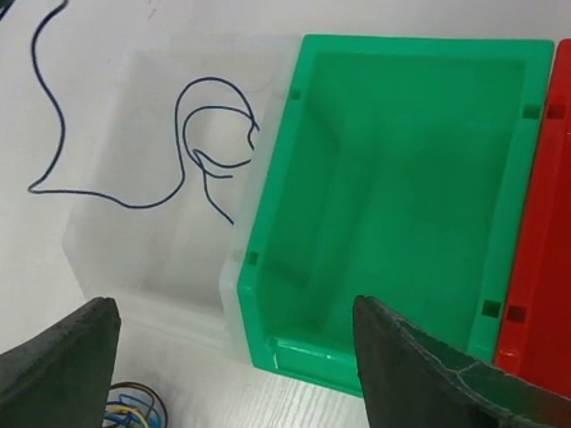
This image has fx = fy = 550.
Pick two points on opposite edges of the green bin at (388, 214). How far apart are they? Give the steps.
Actual size ≈ 11.9 cm
Edges: (265, 180), (517, 230)
Size in the image = √((517 − 265)² + (230 − 180)²) = 257 px
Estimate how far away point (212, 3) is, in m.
0.426
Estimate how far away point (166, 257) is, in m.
0.392
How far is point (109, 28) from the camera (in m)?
0.465
